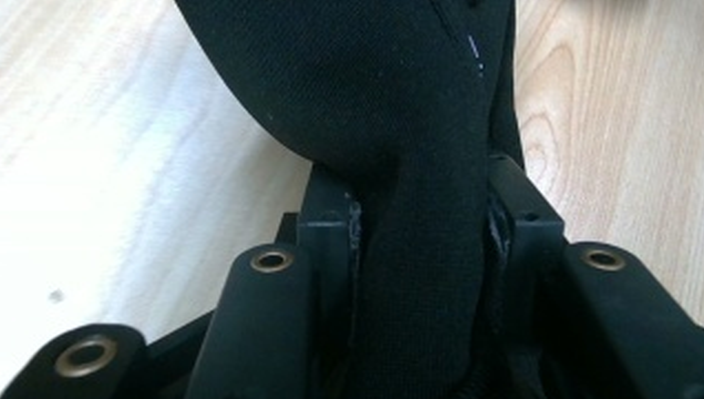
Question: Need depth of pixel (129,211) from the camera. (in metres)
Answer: 0.151

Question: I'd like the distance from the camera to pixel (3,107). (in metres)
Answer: 0.158

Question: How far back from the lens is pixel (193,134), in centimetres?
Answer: 16.2

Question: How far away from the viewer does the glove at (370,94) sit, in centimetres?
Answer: 8.8

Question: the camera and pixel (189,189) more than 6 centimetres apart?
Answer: yep

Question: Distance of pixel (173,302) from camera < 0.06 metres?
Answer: nope

